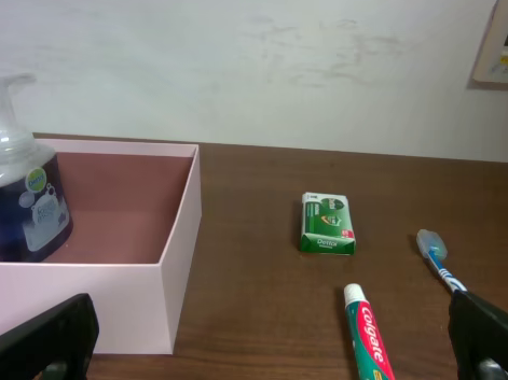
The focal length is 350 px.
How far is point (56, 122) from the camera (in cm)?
61.6
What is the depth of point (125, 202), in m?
0.414
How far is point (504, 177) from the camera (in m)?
0.580
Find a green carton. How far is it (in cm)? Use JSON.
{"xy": [326, 229], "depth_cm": 37.4}
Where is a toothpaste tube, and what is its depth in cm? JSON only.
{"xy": [361, 332], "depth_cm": 27.0}
